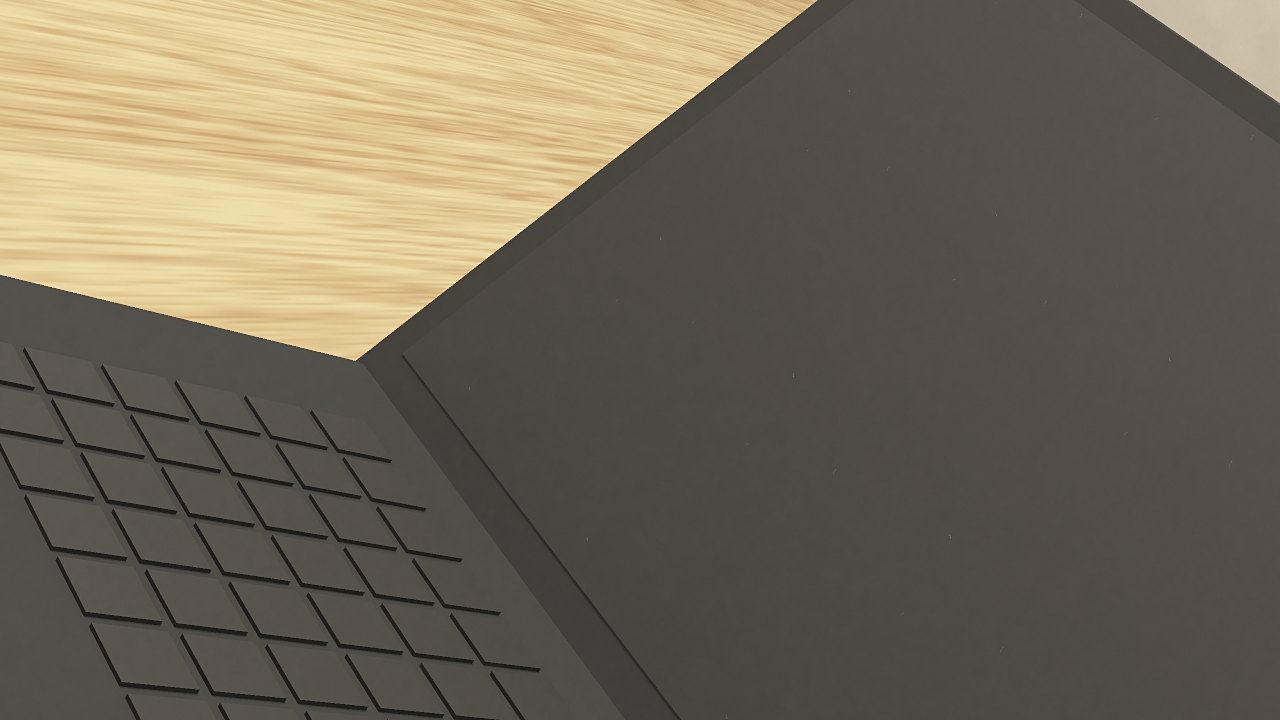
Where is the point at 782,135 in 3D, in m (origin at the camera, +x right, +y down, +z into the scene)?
(0.036, -0.057, 0.536)

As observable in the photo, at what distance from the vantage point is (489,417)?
0.519m

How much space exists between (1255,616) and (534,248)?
8.45 inches

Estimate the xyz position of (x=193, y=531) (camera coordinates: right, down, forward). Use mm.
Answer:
(-90, 35, 424)

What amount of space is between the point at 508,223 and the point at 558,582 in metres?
0.303

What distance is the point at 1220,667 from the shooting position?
410mm

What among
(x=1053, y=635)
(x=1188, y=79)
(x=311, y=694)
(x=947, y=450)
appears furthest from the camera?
(x=1188, y=79)

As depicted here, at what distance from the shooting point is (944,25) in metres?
0.536

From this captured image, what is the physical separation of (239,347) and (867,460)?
0.157m

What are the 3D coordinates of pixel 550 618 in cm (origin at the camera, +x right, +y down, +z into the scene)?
(-2.0, 5.9, 47.8)

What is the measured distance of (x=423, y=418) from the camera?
0.528 meters

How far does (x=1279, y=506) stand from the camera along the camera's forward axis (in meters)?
0.425

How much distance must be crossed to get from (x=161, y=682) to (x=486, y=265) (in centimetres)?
20.2

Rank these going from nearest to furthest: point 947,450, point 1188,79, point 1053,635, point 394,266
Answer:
point 1053,635
point 947,450
point 1188,79
point 394,266

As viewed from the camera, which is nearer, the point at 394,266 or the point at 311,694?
the point at 311,694

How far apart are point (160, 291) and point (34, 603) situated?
0.187 meters

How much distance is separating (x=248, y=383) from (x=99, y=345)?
3.9 cm

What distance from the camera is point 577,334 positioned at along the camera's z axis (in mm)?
524

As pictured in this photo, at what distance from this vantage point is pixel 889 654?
0.440 m

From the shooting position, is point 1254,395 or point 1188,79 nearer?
point 1254,395

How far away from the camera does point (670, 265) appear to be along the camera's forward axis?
0.525 meters

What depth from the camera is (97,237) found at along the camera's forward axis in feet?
1.822

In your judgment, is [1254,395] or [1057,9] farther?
[1057,9]
